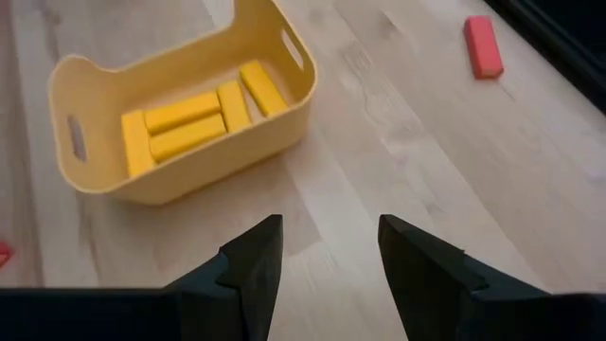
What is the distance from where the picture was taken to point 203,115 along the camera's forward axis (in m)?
0.301

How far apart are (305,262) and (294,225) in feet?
0.107

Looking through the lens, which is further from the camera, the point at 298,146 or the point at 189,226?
the point at 298,146

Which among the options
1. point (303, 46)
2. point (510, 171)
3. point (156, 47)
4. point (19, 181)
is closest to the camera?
point (303, 46)

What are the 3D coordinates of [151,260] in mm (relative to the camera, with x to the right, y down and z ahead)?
(-133, 77, 264)

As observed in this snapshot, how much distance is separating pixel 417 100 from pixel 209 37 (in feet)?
0.705

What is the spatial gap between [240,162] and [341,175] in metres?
0.092

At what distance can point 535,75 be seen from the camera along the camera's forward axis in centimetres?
31.1

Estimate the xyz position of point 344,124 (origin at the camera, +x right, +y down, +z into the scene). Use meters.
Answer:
(0.040, -0.047, 0.304)

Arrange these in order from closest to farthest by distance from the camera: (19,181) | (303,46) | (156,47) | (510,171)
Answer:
(303,46) < (510,171) < (19,181) < (156,47)

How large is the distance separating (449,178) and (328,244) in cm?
12.5

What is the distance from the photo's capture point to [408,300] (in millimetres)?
83

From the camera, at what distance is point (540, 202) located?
10.24 inches

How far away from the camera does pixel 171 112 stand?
30.2 cm

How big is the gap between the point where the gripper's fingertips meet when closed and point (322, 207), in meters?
0.164

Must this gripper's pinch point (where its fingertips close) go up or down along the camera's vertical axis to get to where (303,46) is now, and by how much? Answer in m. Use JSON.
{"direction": "up", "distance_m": 0.118}

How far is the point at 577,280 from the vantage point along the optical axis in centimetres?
23.4

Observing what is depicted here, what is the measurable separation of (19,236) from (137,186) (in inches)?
6.46

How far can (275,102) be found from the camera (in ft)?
0.980

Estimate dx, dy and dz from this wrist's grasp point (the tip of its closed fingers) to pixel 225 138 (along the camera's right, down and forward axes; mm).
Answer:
(-66, -42, 107)

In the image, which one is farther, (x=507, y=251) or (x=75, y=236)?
(x=75, y=236)

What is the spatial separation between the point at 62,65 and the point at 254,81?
0.161m

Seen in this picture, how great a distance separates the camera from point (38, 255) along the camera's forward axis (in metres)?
0.272

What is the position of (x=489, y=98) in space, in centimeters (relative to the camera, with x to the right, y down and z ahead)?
(18.5, -7.3, 30.4)

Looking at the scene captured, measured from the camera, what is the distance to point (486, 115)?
297 millimetres

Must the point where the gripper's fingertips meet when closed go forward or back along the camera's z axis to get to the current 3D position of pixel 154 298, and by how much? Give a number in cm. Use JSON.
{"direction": "back", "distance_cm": 7.6}

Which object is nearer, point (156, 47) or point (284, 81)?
point (284, 81)
